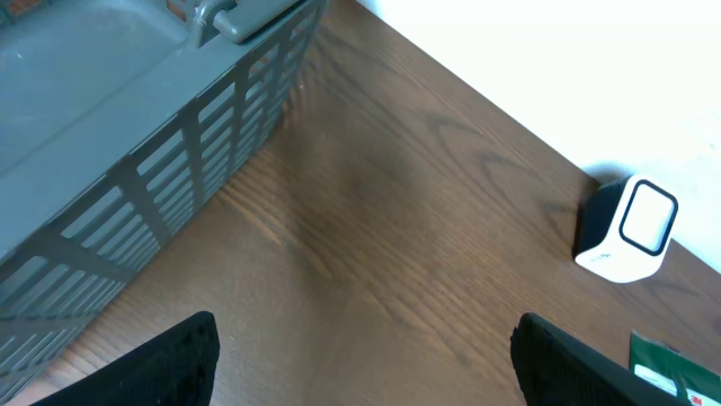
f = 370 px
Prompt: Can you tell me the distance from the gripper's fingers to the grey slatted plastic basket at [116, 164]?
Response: about 86 mm

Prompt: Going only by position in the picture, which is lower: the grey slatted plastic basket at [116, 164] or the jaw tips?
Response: the jaw tips

